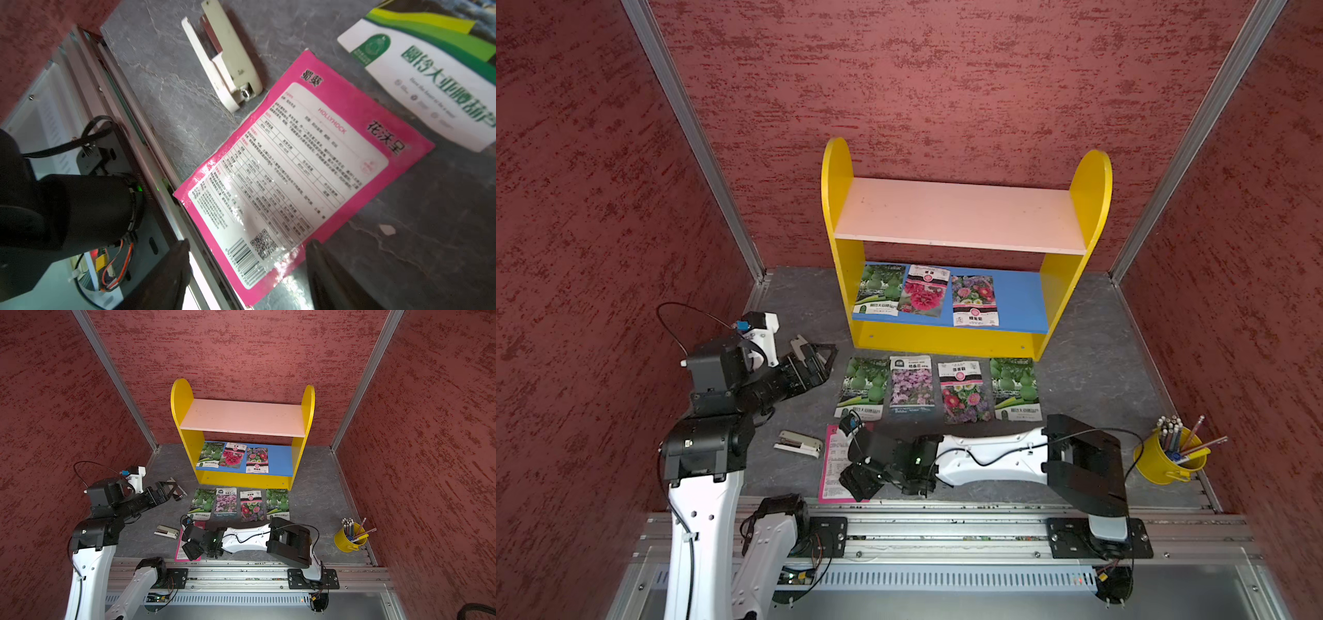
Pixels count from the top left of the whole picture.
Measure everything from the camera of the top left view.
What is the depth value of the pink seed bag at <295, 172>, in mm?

About 139 mm from the camera.

